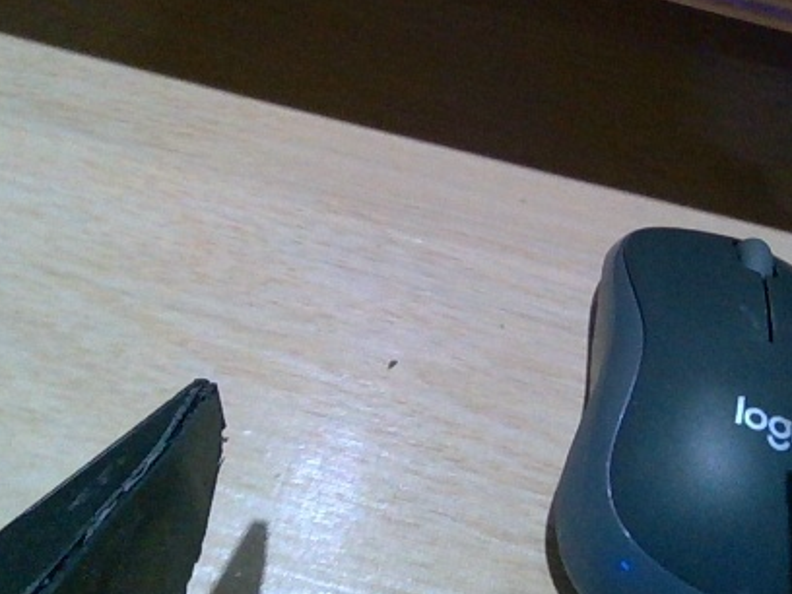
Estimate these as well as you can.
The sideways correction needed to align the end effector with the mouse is 32 millimetres right.
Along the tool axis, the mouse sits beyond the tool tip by 7 millimetres.
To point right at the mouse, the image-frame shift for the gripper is down.
